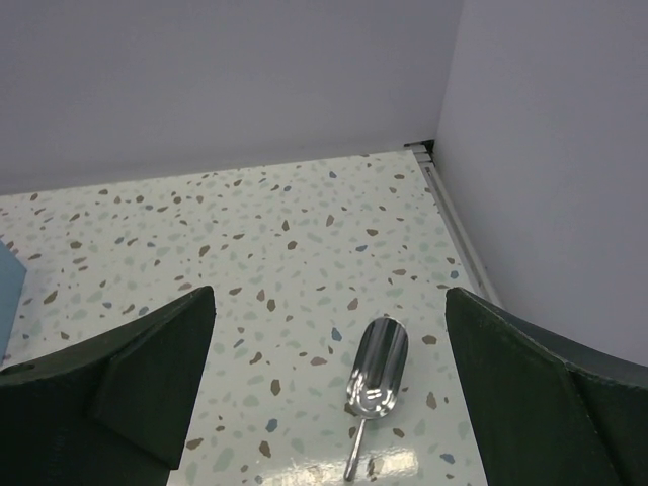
> what is distance of point (570, 68) to the camera
Roughly is fine.
0.40 m
> what is distance of point (494, 208) to the camera
Roughly is fine.
0.59 m
> what is distance of point (440, 466) to the camera
Roughly is fine.
0.43 m
